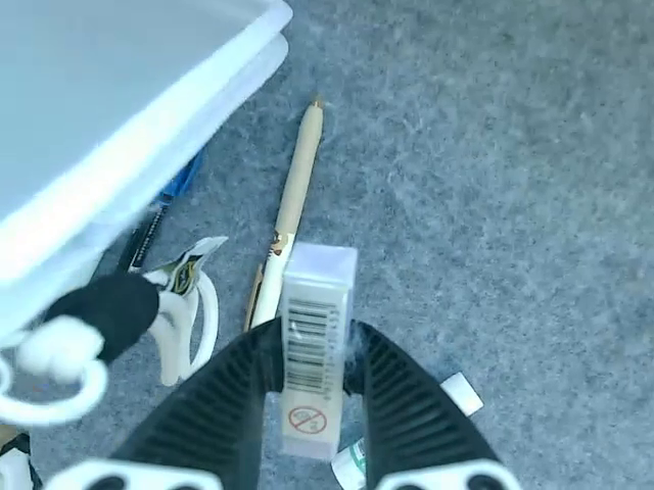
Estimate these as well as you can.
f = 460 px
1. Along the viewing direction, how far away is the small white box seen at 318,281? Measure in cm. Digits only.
10.3
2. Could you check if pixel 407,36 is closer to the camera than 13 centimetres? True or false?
False.
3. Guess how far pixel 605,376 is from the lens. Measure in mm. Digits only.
244
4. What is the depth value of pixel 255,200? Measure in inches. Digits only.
9.4
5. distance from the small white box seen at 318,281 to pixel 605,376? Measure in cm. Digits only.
21.2
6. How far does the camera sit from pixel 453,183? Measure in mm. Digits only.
236
